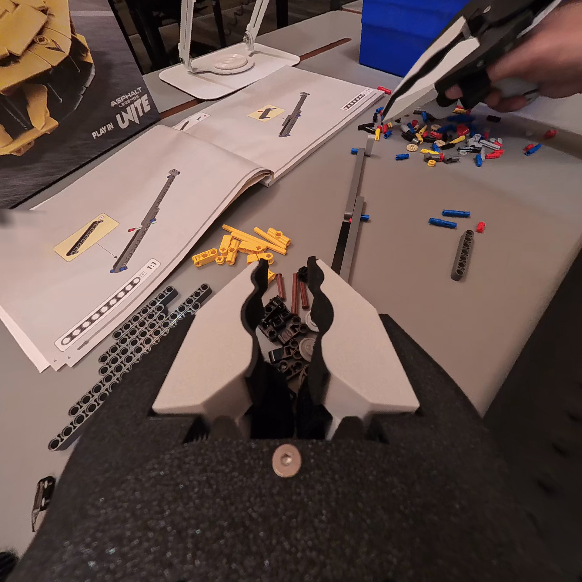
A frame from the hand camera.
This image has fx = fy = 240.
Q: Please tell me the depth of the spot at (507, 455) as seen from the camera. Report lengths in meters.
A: Maybe 0.13 m.
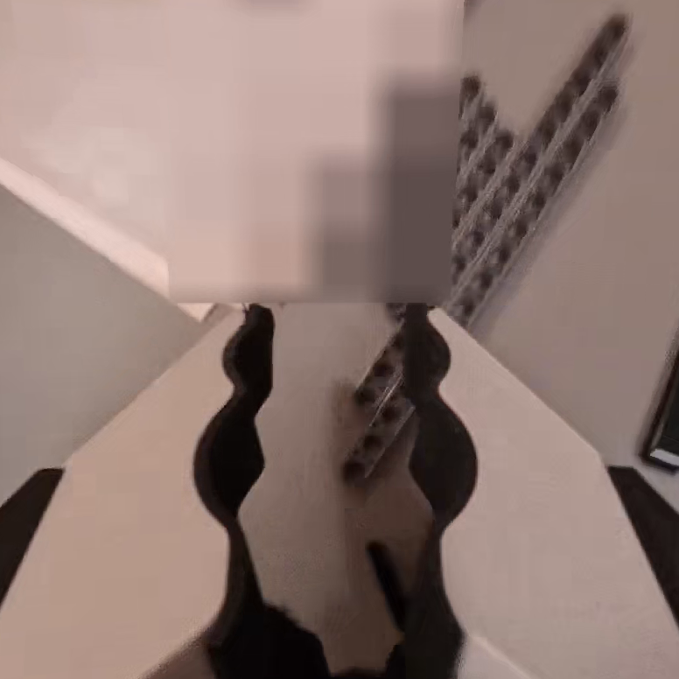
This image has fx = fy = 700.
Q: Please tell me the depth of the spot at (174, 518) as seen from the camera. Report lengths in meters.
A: Maybe 0.08 m.
